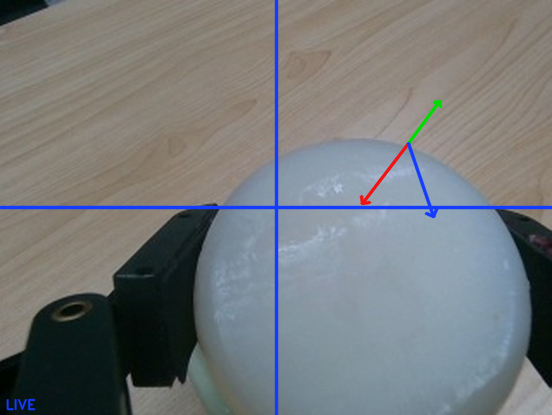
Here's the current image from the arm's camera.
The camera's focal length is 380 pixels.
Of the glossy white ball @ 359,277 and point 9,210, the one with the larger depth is point 9,210.
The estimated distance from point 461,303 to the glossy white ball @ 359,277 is 18 mm.
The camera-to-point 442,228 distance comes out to 68 mm.
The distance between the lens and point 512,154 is 210 mm.
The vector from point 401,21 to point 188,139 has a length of 180 mm.
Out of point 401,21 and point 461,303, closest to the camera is point 461,303.
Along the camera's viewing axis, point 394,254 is 67 mm out.
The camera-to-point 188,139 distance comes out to 233 mm.
